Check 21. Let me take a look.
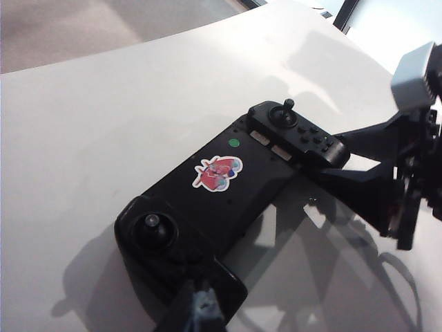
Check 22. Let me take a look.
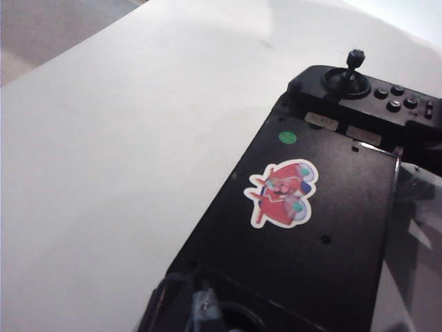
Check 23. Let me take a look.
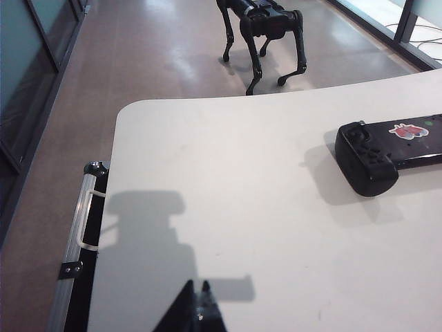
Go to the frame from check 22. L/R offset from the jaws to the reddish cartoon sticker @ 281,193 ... 3.6 centimeters right
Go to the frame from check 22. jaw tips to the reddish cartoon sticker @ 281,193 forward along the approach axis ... 6.7 centimeters
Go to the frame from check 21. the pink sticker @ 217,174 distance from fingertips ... 17.9 centimeters
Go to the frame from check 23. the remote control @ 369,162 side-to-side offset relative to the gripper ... 17.3 centimeters right
